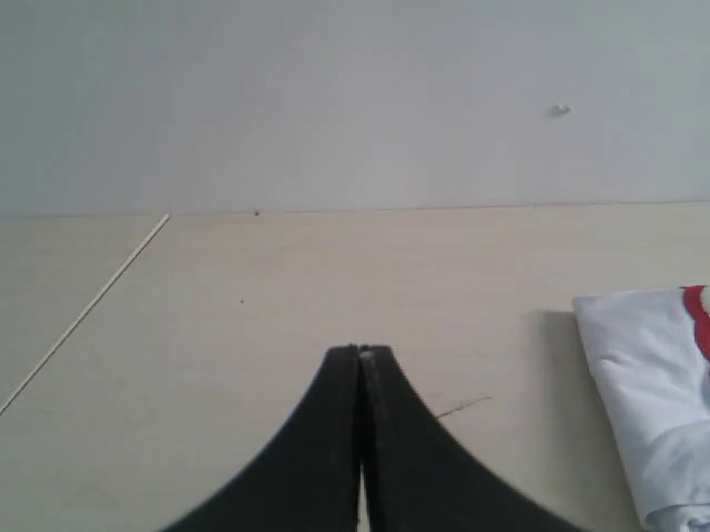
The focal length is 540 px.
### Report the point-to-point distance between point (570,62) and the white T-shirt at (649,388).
14.1 inches

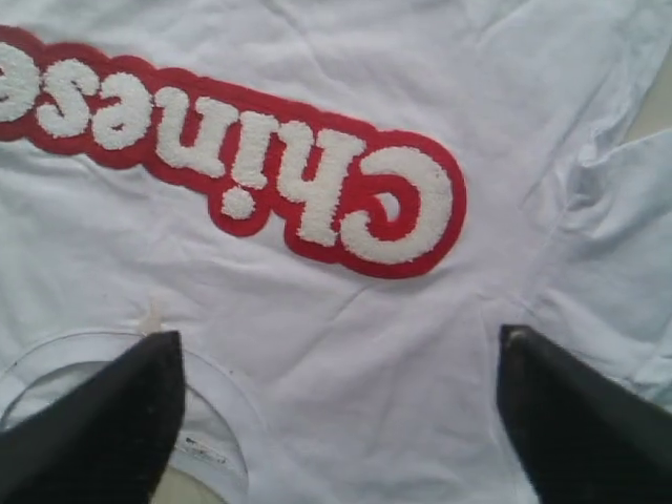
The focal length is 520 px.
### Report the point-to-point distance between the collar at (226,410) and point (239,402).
0.4 inches

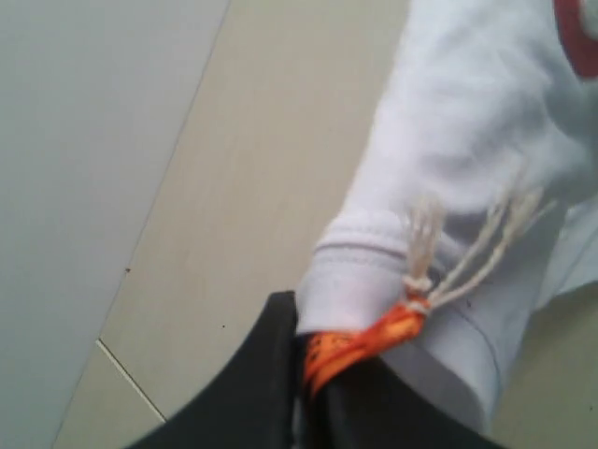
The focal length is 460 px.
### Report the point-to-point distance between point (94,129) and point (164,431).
21.4 inches

